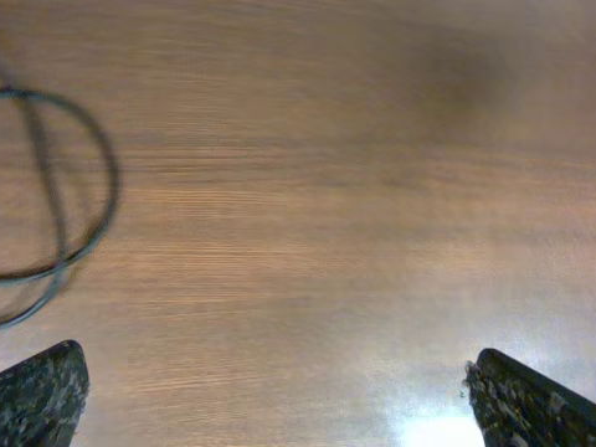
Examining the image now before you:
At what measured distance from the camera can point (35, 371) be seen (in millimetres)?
74

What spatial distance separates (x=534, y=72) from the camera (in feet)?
1.434

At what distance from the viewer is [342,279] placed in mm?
371

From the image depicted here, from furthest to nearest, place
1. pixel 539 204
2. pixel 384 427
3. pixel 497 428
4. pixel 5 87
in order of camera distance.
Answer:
1. pixel 539 204
2. pixel 384 427
3. pixel 5 87
4. pixel 497 428

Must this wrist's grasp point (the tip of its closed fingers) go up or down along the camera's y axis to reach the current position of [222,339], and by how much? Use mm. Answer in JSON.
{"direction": "down", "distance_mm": 66}

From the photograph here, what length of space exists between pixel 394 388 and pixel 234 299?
0.559ft

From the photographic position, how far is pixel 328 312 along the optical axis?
1.202ft

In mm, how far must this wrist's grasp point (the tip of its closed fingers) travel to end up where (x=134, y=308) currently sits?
272

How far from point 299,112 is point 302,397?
0.847 ft

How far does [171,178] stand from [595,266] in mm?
443

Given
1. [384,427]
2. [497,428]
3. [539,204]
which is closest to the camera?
[497,428]

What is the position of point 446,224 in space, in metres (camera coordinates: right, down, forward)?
(0.145, 0.001, 0.399)

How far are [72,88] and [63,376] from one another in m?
0.322

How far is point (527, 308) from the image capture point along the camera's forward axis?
412 mm

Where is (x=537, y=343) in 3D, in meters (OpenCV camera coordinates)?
(0.242, 0.121, 0.411)

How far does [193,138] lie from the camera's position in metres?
0.352

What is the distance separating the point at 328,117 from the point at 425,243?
0.501ft

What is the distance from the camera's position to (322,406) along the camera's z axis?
359 mm

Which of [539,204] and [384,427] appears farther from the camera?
[539,204]

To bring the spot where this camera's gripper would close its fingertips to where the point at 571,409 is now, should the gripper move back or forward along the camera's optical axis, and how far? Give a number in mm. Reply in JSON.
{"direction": "back", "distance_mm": 27}

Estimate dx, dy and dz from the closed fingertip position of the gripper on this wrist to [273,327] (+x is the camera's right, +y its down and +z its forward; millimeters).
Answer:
(-18, 57, 259)

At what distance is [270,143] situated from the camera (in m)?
0.366

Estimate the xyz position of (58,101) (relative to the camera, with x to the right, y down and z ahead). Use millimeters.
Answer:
(-200, -102, 329)

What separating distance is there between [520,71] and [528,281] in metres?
0.222

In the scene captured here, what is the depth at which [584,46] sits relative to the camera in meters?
0.454

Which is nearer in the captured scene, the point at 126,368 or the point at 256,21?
the point at 126,368

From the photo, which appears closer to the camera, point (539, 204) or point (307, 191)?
point (307, 191)
